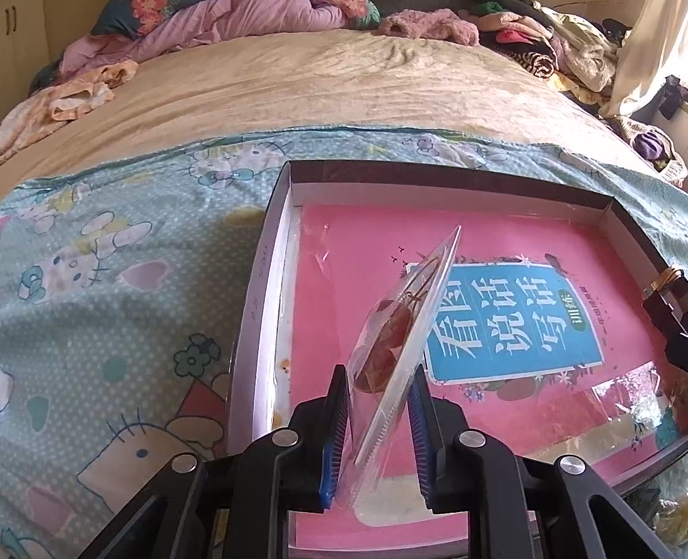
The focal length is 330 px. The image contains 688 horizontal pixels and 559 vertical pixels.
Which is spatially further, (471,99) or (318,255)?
(471,99)

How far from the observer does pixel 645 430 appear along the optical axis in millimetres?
122

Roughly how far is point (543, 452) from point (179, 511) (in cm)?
15.7

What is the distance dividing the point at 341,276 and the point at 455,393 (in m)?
0.094

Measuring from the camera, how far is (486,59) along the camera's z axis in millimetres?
888

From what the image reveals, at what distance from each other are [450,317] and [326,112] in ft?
1.064

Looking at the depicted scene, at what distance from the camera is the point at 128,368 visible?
15.2 centimetres

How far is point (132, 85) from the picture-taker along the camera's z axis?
0.608 m

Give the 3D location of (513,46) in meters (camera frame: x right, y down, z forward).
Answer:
(0.748, -1.111, 1.109)

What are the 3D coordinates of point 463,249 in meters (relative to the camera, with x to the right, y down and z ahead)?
(0.082, -0.021, 0.218)

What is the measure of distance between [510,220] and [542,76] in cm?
147.7

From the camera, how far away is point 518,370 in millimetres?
155

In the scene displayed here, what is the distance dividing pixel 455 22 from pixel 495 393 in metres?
1.481

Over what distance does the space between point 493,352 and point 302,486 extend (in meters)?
0.136

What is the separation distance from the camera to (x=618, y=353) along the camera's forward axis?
0.526ft

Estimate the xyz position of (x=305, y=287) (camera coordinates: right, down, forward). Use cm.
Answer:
(-2.2, 0.4, 19.2)

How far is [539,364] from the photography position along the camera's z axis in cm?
15.8

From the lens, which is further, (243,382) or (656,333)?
(656,333)

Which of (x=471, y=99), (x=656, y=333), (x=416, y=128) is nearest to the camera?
(x=656, y=333)

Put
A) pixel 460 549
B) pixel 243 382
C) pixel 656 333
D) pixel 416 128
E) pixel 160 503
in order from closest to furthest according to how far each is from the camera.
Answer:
pixel 160 503, pixel 460 549, pixel 243 382, pixel 656 333, pixel 416 128

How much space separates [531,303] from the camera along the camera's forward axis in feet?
0.608

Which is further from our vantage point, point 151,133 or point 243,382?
point 151,133

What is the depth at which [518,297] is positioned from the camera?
18.8cm
